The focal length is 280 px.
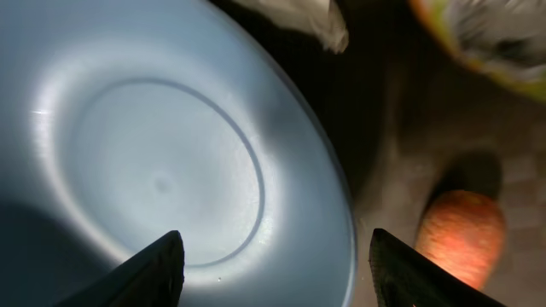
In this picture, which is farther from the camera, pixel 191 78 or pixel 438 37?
pixel 191 78

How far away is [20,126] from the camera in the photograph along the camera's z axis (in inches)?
5.56

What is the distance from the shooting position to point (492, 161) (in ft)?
0.392

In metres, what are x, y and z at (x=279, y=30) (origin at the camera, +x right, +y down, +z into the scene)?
(0.004, -0.049, 0.110)

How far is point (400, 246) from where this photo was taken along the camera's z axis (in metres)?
0.077

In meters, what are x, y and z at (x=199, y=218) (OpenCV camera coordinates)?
(-0.041, 0.038, 0.160)

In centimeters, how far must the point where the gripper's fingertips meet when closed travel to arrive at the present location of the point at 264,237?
5.8

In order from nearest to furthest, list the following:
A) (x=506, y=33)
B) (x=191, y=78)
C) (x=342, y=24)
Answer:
(x=506, y=33), (x=342, y=24), (x=191, y=78)

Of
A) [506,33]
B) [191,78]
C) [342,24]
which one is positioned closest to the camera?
[506,33]

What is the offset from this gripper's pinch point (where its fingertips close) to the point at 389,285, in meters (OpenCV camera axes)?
(0.035, 0.004, -0.014)

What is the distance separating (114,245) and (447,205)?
19.0cm

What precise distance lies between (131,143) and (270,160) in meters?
0.076

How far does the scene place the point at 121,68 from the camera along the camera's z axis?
4.98 inches

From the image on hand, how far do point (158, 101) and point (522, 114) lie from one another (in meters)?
0.159

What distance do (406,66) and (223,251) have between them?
0.447 feet

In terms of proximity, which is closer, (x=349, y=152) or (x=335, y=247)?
(x=335, y=247)

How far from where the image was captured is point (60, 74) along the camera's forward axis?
12.8cm

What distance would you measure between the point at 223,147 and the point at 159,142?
35 mm

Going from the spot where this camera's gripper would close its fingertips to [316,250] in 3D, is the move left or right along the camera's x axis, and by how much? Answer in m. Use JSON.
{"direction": "right", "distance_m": 0.020}

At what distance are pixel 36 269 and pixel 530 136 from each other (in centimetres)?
25.9

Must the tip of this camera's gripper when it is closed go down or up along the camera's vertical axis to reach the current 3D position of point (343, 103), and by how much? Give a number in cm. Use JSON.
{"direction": "up", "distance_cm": 5.6}

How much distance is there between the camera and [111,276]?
63 millimetres

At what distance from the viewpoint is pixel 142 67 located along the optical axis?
0.411 feet

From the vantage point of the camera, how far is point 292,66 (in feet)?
0.398

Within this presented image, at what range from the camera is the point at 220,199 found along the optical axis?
0.152 meters

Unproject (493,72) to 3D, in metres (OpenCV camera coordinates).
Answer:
(0.054, -0.019, 0.066)

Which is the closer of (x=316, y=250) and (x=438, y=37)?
(x=438, y=37)
